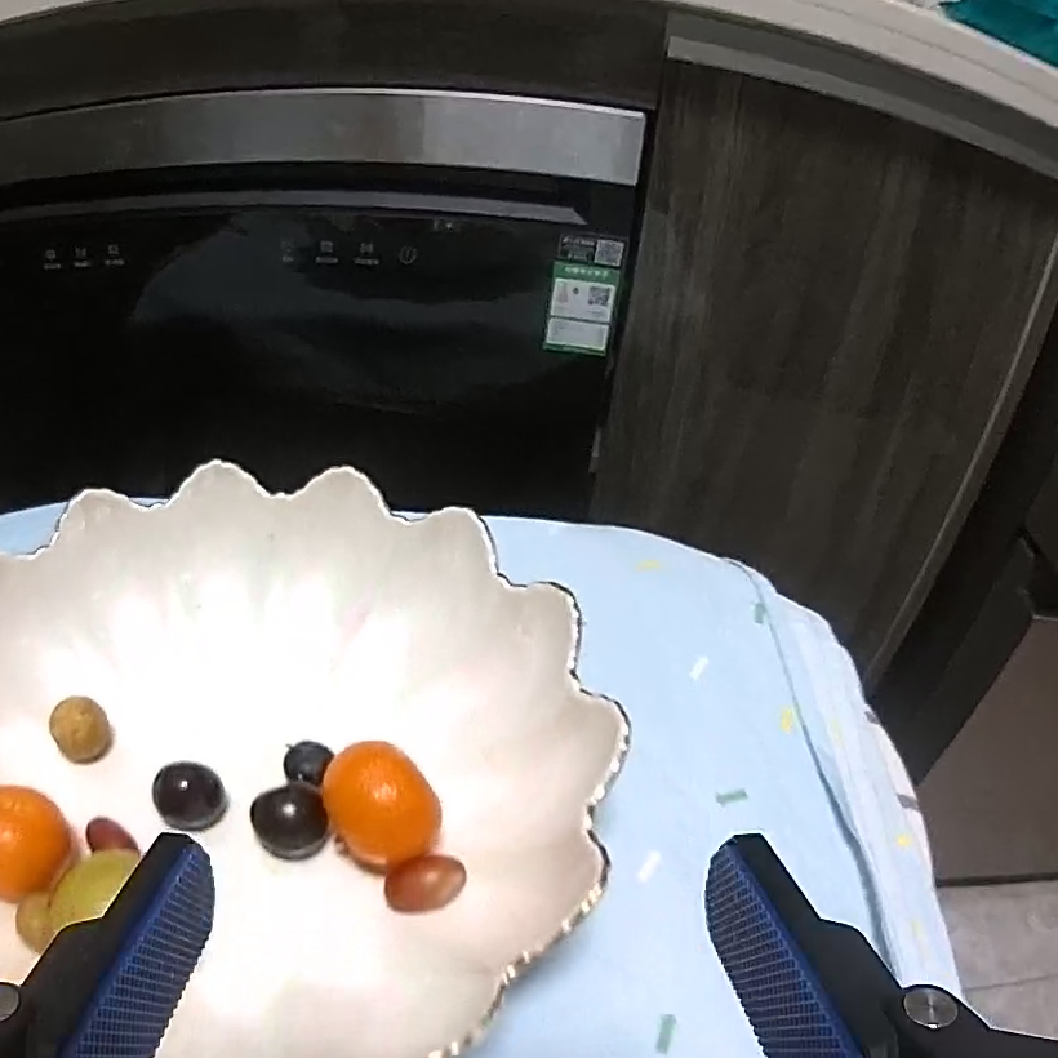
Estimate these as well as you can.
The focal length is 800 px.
<question>Width of the orange at (379, 803) please. Reply in plain English.</question>
<answer>That'd be about 1.5 in.</answer>
<question>Looking at this photo, what's the depth of the small dark fruit at (287, 819)? Reply in plain English.</question>
<answer>10.9 in or so.</answer>
<question>What's the depth of the white scalloped plate in this frame? Reply in plain English.</question>
<answer>I'd say 14.1 in.</answer>
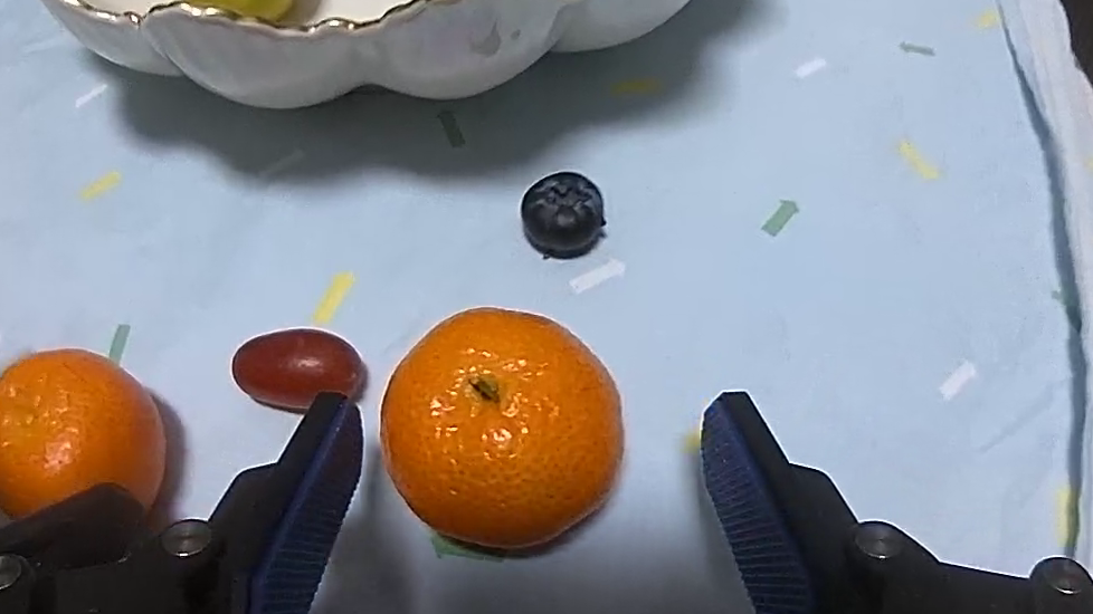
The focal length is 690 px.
<question>Width of the blueberry at (561, 211) please. Reply in plain English.</question>
<answer>That'd be about 0.8 in.</answer>
<question>Looking at this photo, what's the depth of the red date? Reply in plain English.</question>
<answer>5.5 in or so.</answer>
<question>What's the depth of the blueberry at (561, 211) in this frame? Reply in plain English.</question>
<answer>I'd say 6.6 in.</answer>
